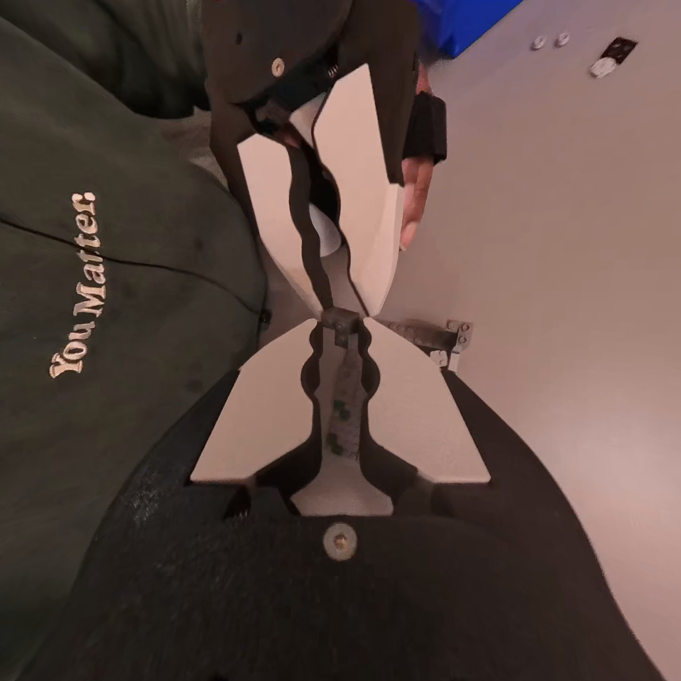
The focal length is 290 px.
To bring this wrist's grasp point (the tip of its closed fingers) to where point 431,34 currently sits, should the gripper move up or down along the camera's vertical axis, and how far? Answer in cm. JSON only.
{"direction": "up", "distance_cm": 25.8}

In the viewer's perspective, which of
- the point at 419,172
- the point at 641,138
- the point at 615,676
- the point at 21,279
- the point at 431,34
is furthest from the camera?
the point at 431,34

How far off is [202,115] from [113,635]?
1.596 ft

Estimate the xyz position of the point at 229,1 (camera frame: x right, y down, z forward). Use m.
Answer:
(-0.044, -0.134, 0.113)

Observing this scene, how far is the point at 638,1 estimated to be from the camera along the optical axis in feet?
0.740

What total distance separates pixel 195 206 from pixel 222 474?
25.3cm

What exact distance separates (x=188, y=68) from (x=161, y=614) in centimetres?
42.4

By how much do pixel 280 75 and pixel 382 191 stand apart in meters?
0.062

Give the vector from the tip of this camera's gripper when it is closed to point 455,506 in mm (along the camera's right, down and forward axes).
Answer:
(23, 42, -86)

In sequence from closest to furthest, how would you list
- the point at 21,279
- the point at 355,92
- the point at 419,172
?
the point at 355,92 → the point at 419,172 → the point at 21,279

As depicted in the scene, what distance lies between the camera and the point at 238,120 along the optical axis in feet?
0.427

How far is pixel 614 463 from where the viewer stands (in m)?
0.200

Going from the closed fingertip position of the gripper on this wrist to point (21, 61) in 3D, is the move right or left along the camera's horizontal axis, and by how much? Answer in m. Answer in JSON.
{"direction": "left", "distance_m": 0.200}

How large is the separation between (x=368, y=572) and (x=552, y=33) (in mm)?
400

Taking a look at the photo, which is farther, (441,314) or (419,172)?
(441,314)

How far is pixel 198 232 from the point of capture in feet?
0.805

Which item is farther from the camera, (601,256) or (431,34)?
(431,34)

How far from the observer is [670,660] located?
180 millimetres

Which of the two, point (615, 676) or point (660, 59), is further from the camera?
point (660, 59)

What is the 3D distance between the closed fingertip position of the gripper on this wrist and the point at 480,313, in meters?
0.151

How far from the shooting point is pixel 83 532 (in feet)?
0.606

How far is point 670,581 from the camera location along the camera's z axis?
0.605 ft

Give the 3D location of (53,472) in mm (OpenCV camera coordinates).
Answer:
(-172, 79, 172)

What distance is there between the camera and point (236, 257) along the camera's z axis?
0.881 ft

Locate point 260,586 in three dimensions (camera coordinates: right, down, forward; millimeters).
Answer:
(-12, 38, 44)

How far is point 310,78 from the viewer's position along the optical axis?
116mm

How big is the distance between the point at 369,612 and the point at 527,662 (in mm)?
21
